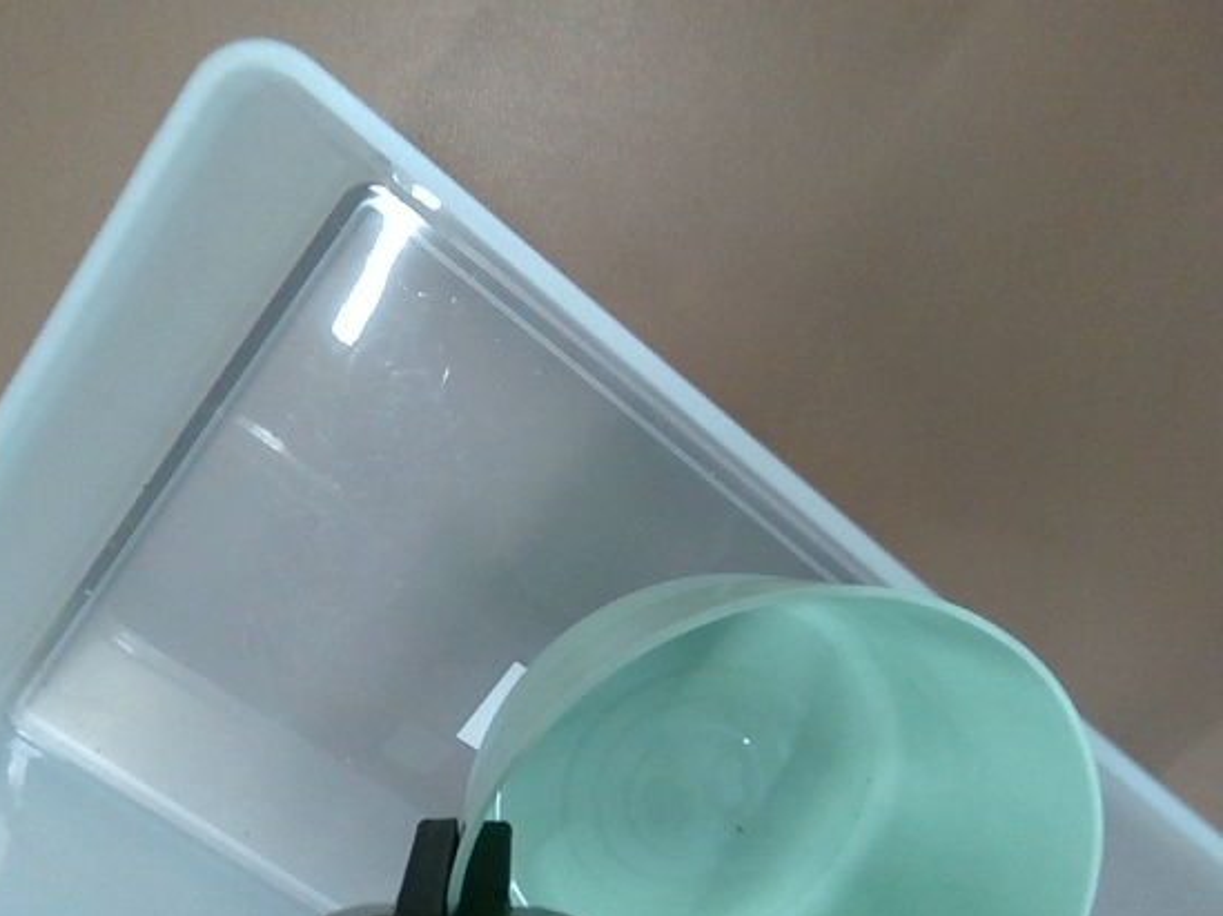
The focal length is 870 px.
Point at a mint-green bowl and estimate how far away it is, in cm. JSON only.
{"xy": [818, 785], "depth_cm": 19.9}
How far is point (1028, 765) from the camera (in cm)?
16.2
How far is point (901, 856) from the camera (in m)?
0.19
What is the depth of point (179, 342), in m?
0.21
